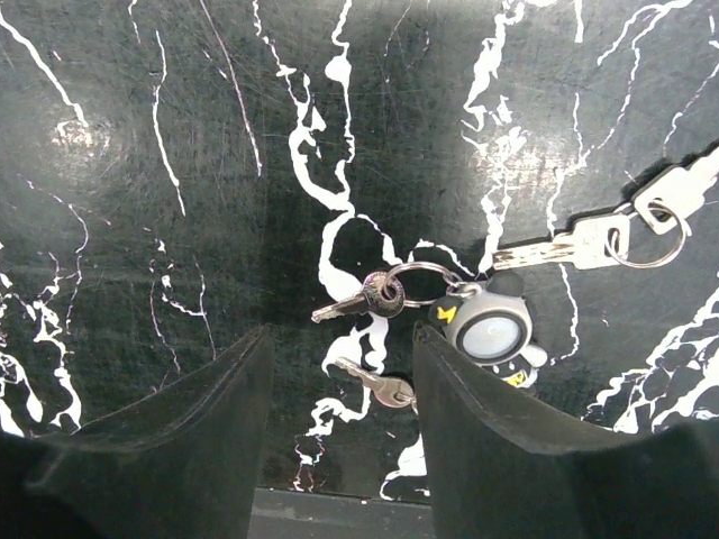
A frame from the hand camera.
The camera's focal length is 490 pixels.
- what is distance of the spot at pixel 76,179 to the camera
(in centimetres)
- 15.6 centimetres.
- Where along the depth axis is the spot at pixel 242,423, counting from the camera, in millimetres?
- 102 millimetres.
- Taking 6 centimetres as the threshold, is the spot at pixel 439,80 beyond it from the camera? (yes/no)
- Yes.
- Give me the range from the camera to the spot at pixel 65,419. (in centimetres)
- 20.6 centimetres.
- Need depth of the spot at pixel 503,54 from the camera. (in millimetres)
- 132 millimetres.
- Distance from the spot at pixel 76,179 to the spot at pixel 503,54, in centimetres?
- 13.6 centimetres.
